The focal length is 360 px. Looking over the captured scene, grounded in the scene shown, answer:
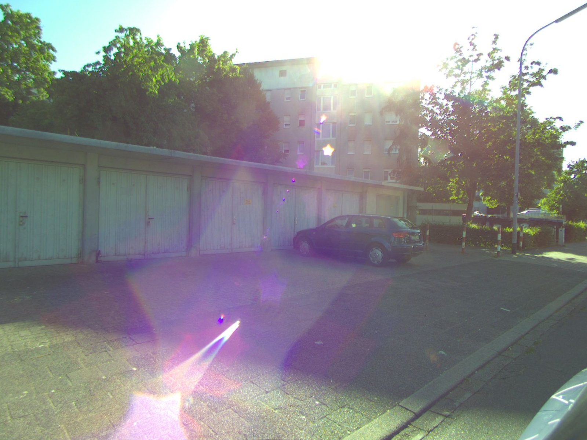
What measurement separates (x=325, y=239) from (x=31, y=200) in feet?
25.3

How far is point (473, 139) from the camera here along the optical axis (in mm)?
19665

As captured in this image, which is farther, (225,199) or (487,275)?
(225,199)

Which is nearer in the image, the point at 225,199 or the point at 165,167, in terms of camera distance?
the point at 165,167

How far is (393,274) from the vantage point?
8.68 m

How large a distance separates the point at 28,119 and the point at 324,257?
572 inches

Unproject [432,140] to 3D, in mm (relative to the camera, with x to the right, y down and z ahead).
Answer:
(7399, -4074, 19878)

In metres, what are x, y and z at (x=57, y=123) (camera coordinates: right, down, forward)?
(-10.61, -4.18, 15.73)

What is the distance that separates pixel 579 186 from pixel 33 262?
42.5 m

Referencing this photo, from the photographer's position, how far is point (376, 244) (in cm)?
1025

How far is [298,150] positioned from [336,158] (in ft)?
13.0

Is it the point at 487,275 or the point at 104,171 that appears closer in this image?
the point at 104,171

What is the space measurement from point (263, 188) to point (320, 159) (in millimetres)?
25201

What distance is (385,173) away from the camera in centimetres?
3540

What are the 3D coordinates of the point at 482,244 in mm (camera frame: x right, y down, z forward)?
(8859, 1118, 17746)

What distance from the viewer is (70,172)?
8157 mm

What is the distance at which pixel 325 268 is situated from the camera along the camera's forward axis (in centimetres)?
941

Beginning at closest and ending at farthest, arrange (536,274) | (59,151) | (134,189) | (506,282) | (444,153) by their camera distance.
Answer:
1. (59,151)
2. (506,282)
3. (134,189)
4. (536,274)
5. (444,153)

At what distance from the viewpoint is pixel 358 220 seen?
1105 cm

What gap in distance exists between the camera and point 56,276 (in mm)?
6877

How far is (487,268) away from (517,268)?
4.32 ft

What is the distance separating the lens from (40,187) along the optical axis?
775cm

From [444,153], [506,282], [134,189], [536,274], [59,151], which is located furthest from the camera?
[444,153]
